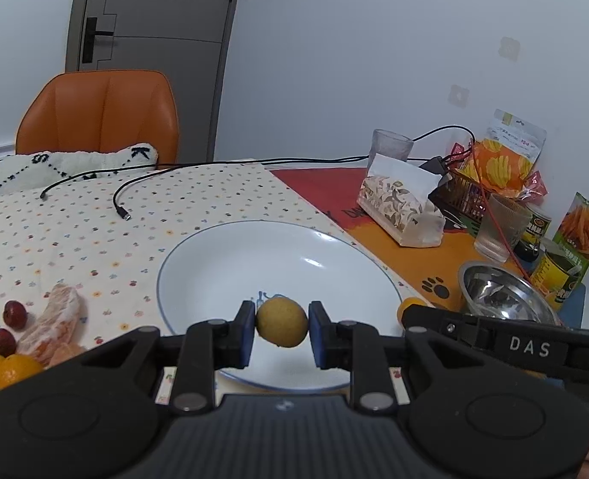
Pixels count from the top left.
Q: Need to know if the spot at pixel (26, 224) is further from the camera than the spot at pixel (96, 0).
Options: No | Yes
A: No
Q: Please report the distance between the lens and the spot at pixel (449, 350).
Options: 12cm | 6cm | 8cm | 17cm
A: 8cm
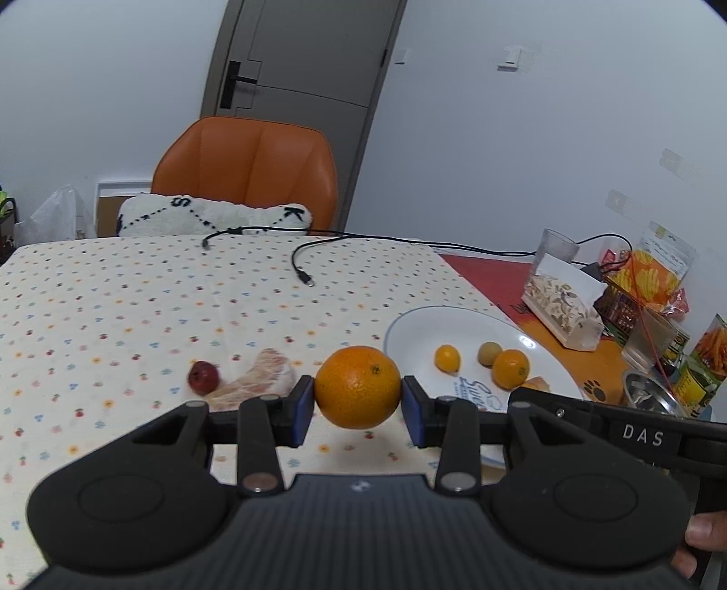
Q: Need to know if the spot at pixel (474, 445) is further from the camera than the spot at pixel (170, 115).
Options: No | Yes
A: No
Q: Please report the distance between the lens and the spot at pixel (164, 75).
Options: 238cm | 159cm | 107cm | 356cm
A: 107cm
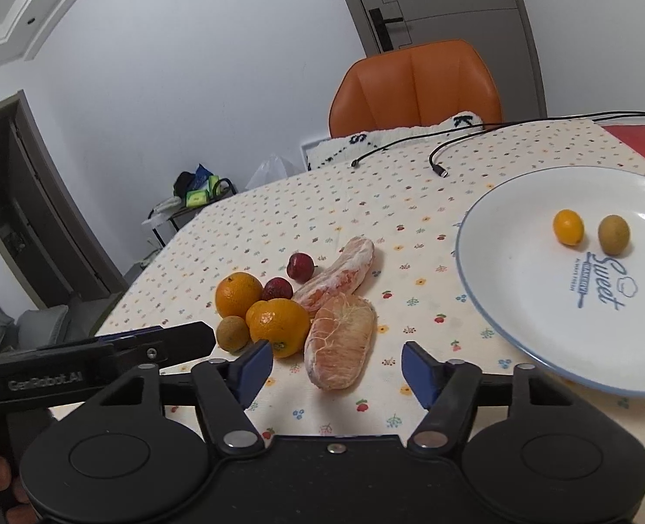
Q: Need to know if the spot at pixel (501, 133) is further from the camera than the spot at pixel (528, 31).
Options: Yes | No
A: No
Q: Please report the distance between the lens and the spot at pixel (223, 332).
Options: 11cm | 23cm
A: 23cm
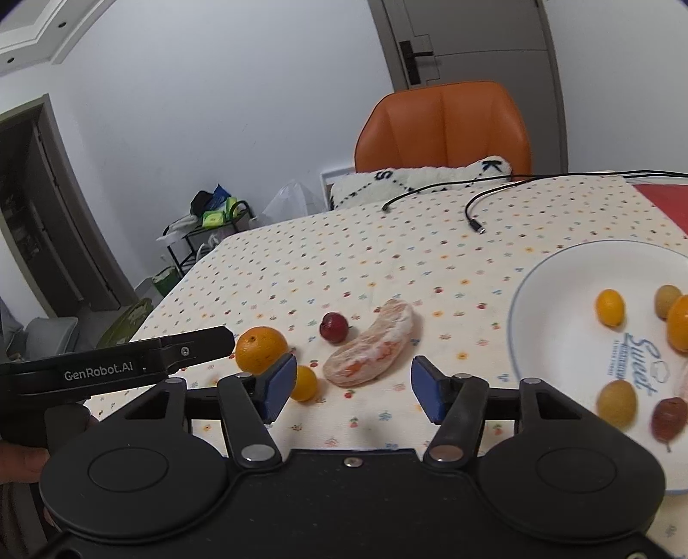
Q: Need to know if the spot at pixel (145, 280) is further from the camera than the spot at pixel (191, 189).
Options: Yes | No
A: Yes
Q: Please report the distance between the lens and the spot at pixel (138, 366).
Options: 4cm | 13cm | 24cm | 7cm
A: 13cm
